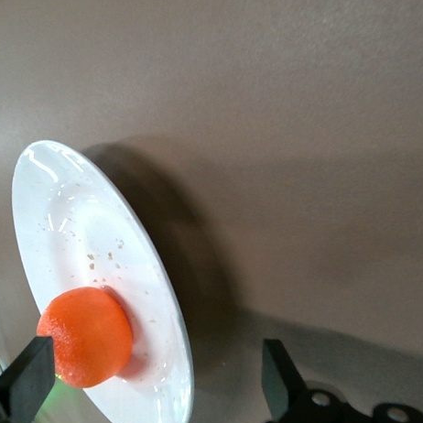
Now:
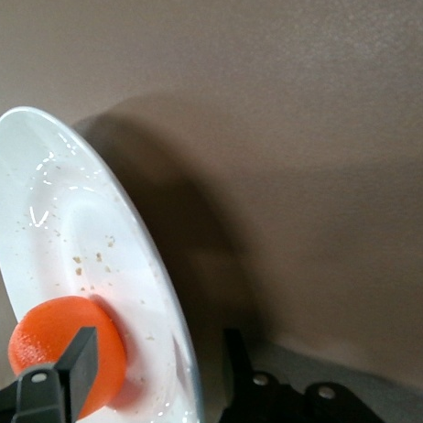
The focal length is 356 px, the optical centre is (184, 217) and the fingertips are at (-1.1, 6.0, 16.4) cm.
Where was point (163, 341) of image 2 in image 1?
[163, 323]
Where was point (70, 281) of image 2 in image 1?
[84, 274]
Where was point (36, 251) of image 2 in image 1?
[54, 248]
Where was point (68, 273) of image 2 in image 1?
[82, 267]
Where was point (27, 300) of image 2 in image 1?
[47, 289]
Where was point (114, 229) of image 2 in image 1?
[123, 234]
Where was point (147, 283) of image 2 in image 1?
[151, 278]
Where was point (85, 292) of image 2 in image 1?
[97, 283]
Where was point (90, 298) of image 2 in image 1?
[101, 289]
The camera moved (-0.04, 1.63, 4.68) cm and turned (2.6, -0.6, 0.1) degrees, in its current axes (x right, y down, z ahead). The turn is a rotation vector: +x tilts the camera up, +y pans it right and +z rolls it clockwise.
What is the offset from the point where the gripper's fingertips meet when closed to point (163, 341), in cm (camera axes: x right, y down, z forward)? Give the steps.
Match in image 1: (163, 323)
Lens distortion: small
Corrected for the turn = (163, 323) rotated by (-2.6, 0.6, -0.1) degrees = (167, 341)
Parallax in x = 167 − 163 = 4 px, too small to triangulate
Estimated depth ≈ 18.6 cm
Right of the camera = (x − centre x) × depth / focal length = (163 − 184) × 18.6 / 356 = -1.1 cm
Down from the camera = (y − centre y) × depth / focal length = (341 − 217) × 18.6 / 356 = 6.5 cm
Offset = (right, down, depth) − fingertips = (-1.1, 6.5, 18.6) − (-1.1, 6.0, 16.4) = (0.0, 0.5, 2.2) cm
Between the fingers? no
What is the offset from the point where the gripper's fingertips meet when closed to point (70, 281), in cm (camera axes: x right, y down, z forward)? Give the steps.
Match in image 1: (84, 274)
Lens distortion: small
Corrected for the turn = (84, 274) rotated by (-2.6, 0.6, -0.1) degrees = (87, 291)
Parallax in x = 87 − 70 = 17 px
Pixels from centre = 87 − 184 = -97 px
Depth = (focal length × move right − pixels from centre × move ahead) / parallax = (356 × (-0.04) − (-97) × 4.68) / 17 = (-14.24 − (-453.96)) / 17 = 439.72 / 17 = 25.9 cm
Right of the camera = (x − centre x) × depth / focal length = (70 − 184) × 25.9 / 356 = -8.3 cm
Down from the camera = (y − centre y) × depth / focal length = (281 − 217) × 25.9 / 356 = 4.7 cm
Offset = (right, down, depth) − fingertips = (-8.3, 4.7, 25.9) − (-1.1, 6.0, 16.4) = (-7.2, -1.3, 9.5) cm
Between the fingers? no
